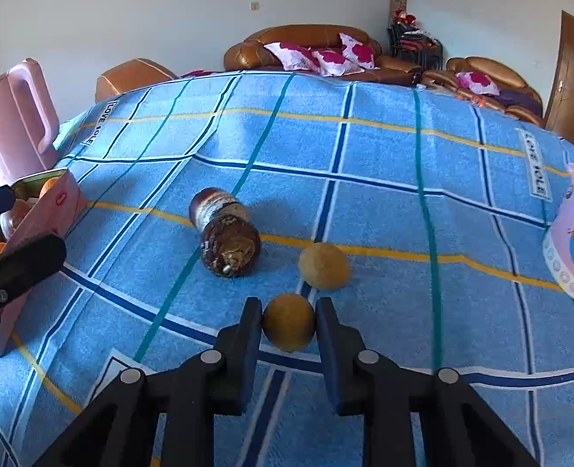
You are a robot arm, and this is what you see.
Question: Tell me: the point at (344, 349) or the point at (417, 218), which is nearer the camera?
Answer: point at (344, 349)

Question: Distance of the small yellow-brown fruit seen at (288, 319) from the lens, in centimeters? No need to be exact. Digits only.
Answer: 11

Question: Estimate depth: the point at (436, 266). Give it in centimeters. No need to be exact. Digits only.
Answer: 15

Question: Could you estimate how far the point at (167, 70) is from the camera, in centimeters? No need to be exact. Digits only.
Answer: 97

Question: Checking: how far is the point at (125, 235) from my camera right now, in centimeters? No need to be exact. Digits only.
Answer: 19

Question: How long would a straight line from the small yellow-brown fruit seen at (288, 319) to the point at (125, 235) be, in centimeters? No need to be exact. Digits only.
Answer: 16

